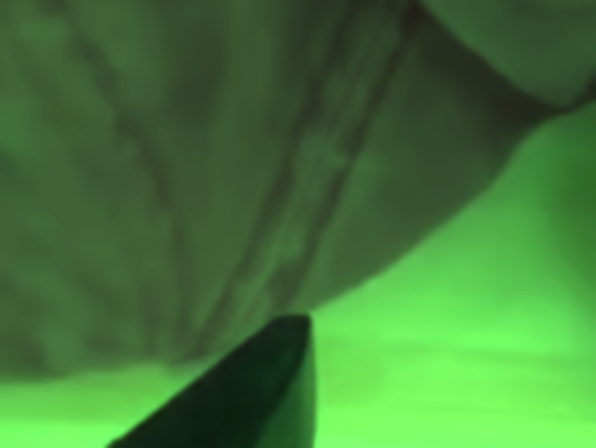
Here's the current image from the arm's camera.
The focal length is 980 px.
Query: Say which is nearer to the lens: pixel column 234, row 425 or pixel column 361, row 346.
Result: pixel column 234, row 425
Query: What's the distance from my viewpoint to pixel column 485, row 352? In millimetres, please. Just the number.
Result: 191
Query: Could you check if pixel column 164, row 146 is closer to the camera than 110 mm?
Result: no
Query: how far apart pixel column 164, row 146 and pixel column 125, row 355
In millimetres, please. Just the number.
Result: 46
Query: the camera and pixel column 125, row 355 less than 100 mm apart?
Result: no
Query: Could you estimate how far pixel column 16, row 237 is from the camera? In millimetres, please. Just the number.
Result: 193
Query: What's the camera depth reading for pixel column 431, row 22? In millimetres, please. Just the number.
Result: 161
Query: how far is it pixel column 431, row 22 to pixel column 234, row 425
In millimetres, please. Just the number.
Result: 101
